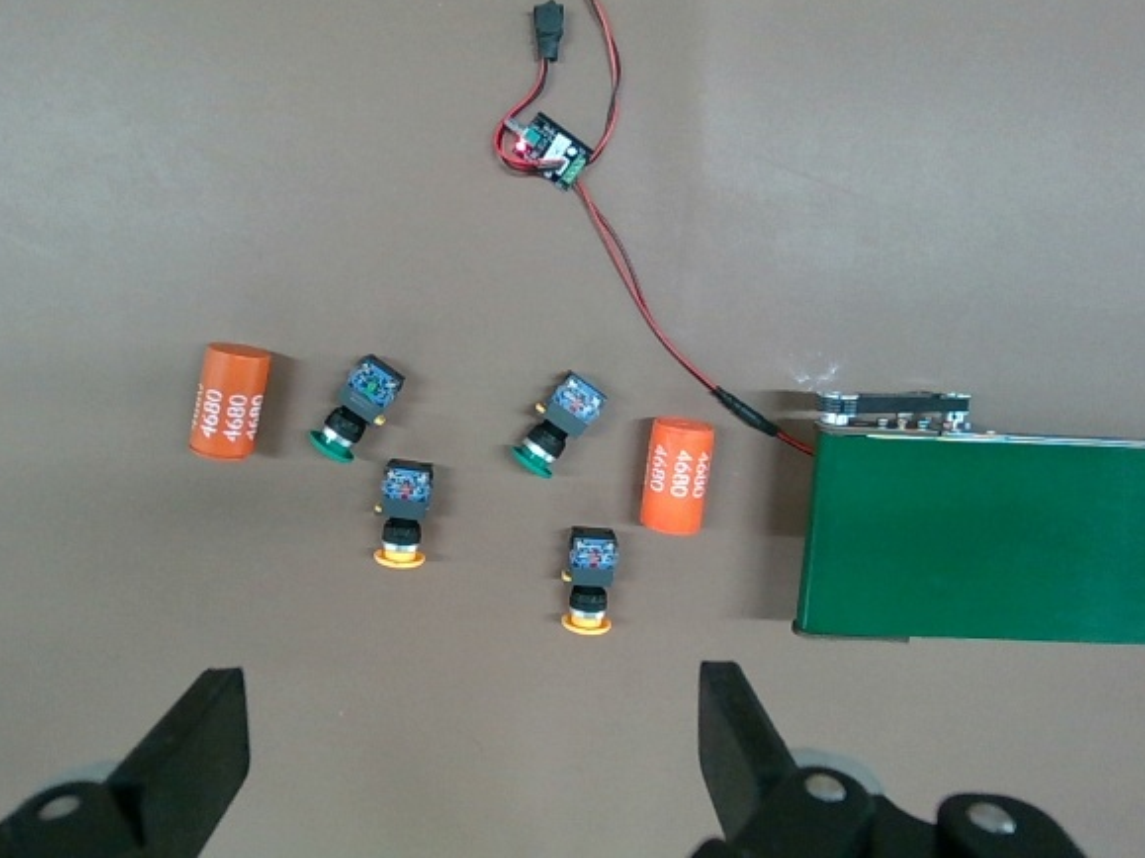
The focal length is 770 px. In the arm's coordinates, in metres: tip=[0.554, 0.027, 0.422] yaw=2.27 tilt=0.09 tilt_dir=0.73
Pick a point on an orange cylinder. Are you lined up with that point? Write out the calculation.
Orange cylinder: at (236, 368)
Where the gripper would land: (511, 374)
Error right in the picture ≈ -0.196 m
Error up in the picture ≈ 0.016 m
Picture right, in the arm's axes = (cos(yaw), sin(yaw)) = (cos(2.27), sin(2.27)) = (-0.644, 0.765)
Picture up, in the arm's axes = (-sin(yaw), cos(yaw)) = (-0.765, -0.644)
Move = error right · picture right + error up · picture up = -0.196 · (-0.644, 0.765) + 0.016 · (-0.765, -0.644) = (0.114, -0.160) m
Goal = tip + move = (0.554, 0.027) + (0.114, -0.160) = (0.668, -0.133) m
Length of the move = √(0.114² + (-0.160)²) = 0.196 m
Lined up (within 0.02 m)? 0.196 ≥ 0.02, so no
